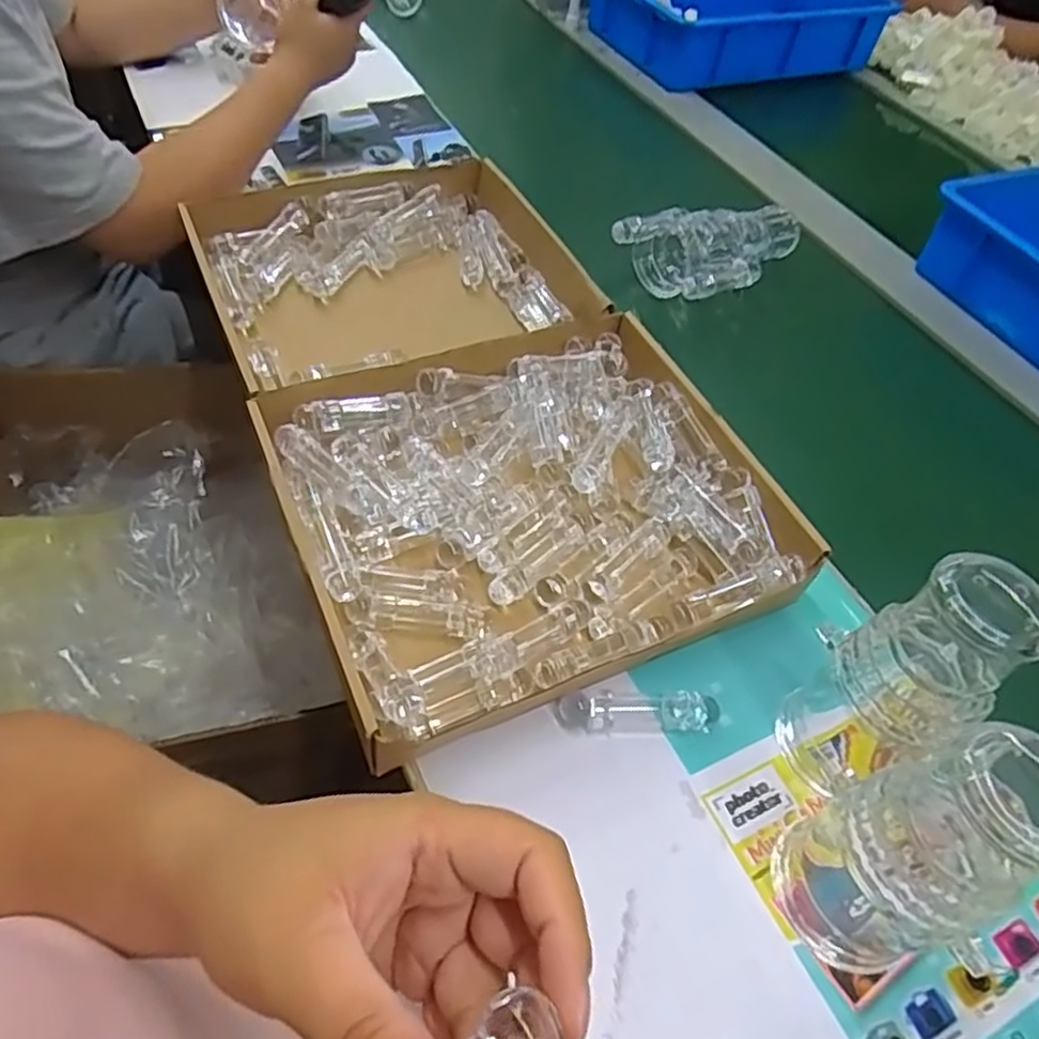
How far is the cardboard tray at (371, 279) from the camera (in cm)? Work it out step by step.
Edge pixels: (215, 309), (559, 238)
Actual size ~ 32.6 cm
Size in pixels = sqrt((559 - 215)**2 + (309 - 238)**2) = 351 px
Focal length ~ 750 px
Distance = focal length * actual size / size in pixels = 750 * 32.6 / 351 = 69.7 cm
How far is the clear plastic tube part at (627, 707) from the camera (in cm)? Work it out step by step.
Edge pixels: (554, 711), (719, 711)
Actual size ~ 10.0 cm
Size in pixels = 719 - 554 = 165 px
Distance = focal length * actual size / size in pixels = 750 * 10.0 / 165 = 45.5 cm
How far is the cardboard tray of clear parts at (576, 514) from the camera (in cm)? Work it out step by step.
Edge pixels: (363, 744), (829, 546)
Actual size ~ 35.7 cm
Size in pixels = sqrt((829 - 363)**2 + (744 - 546)**2) = 506 px
Distance = focal length * actual size / size in pixels = 750 * 35.7 / 506 = 52.9 cm
